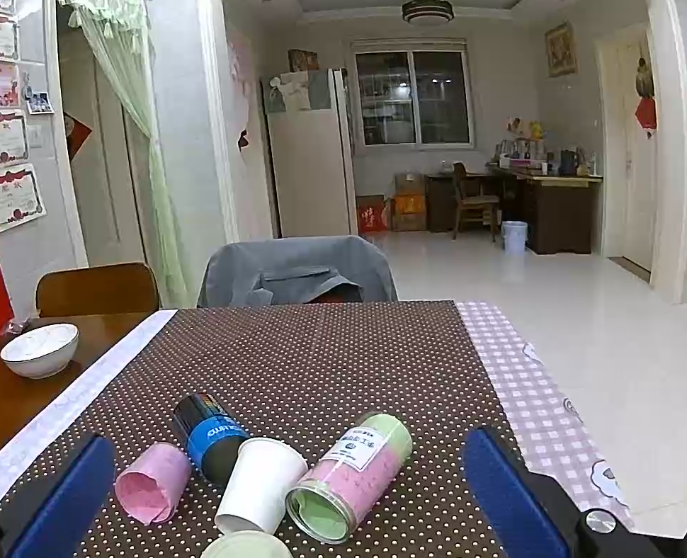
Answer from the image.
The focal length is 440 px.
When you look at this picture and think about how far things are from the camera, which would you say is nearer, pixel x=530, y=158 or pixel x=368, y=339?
Pixel x=368, y=339, it seems.

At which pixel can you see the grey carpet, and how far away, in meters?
I can't see the grey carpet here.

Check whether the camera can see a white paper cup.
yes

